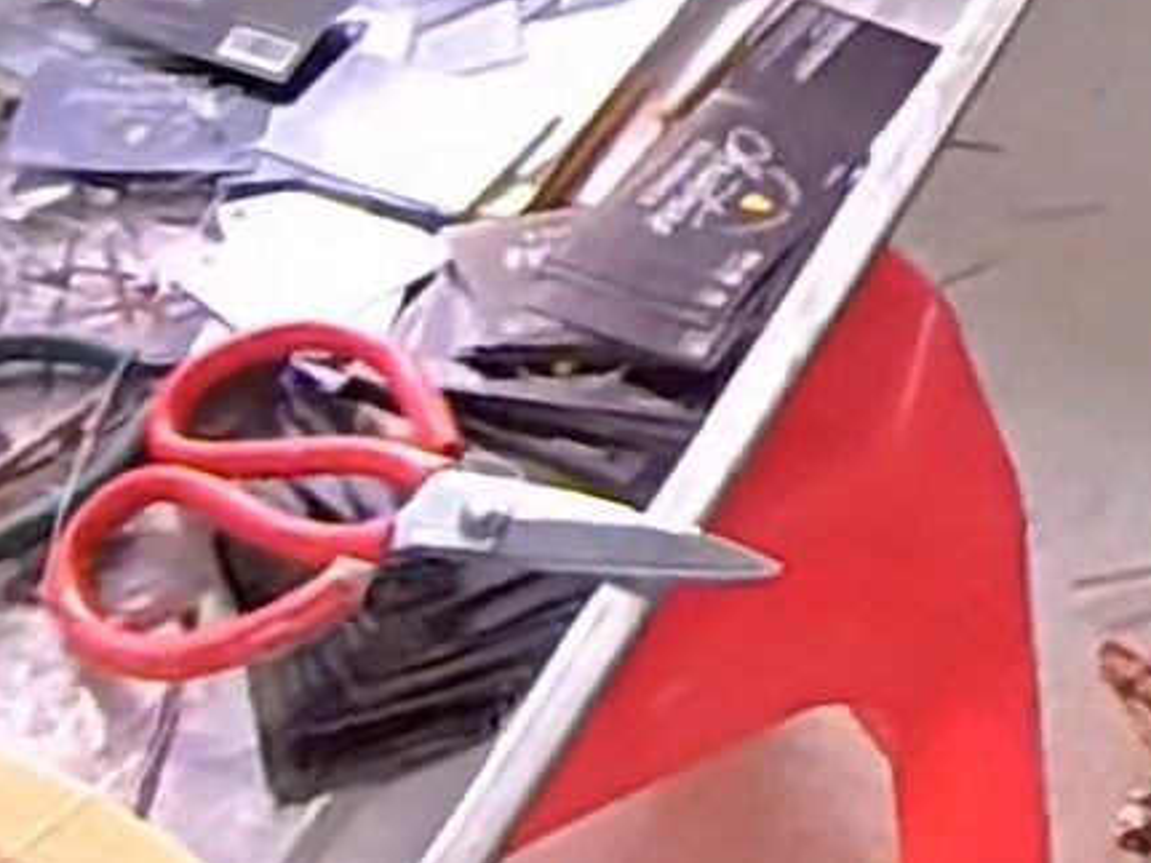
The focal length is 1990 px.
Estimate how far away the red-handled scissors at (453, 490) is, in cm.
44.7
